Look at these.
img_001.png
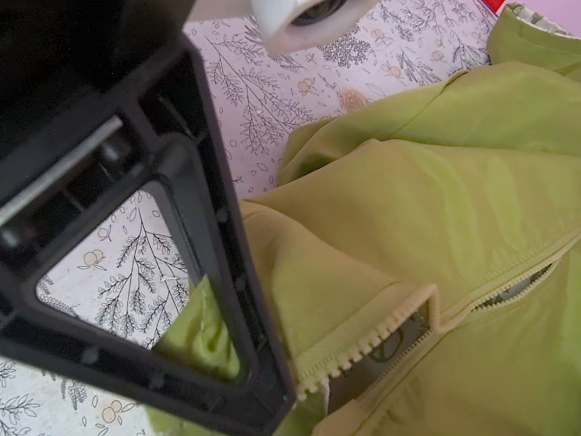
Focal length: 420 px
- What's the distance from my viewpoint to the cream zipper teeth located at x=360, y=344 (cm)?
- Around 11 cm.
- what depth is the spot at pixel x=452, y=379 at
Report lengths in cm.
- Around 31 cm.
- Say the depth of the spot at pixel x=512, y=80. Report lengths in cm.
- Around 37 cm.
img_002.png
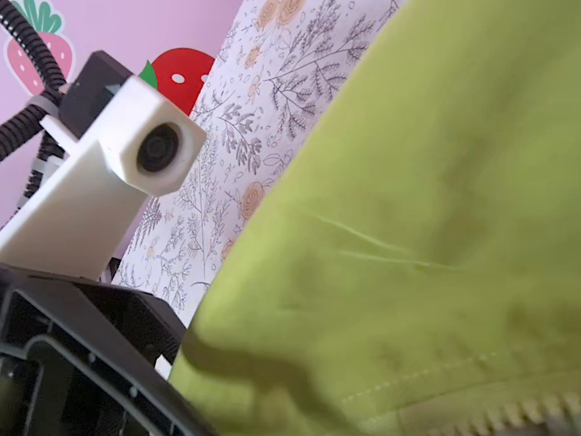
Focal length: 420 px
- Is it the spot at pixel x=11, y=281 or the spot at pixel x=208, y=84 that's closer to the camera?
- The spot at pixel x=11, y=281.
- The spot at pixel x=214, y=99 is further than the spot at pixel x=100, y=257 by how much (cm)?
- Around 26 cm.
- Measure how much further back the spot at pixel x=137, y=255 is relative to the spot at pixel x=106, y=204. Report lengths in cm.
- Around 32 cm.
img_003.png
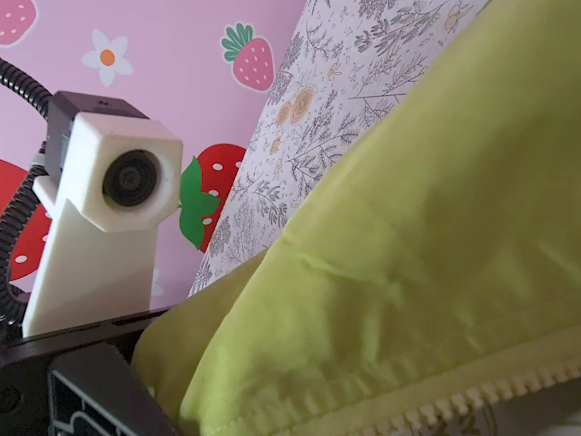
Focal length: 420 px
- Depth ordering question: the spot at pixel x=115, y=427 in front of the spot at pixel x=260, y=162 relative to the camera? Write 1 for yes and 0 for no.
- 1
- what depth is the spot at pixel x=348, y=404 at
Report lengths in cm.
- Around 11 cm.
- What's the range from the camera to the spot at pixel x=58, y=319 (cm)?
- Around 15 cm.
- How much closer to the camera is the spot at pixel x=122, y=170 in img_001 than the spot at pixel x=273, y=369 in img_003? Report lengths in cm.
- 4 cm.
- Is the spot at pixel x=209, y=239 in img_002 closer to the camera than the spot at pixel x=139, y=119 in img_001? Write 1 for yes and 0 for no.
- 0
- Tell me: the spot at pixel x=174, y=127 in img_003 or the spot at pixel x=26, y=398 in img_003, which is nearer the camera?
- The spot at pixel x=26, y=398 in img_003.
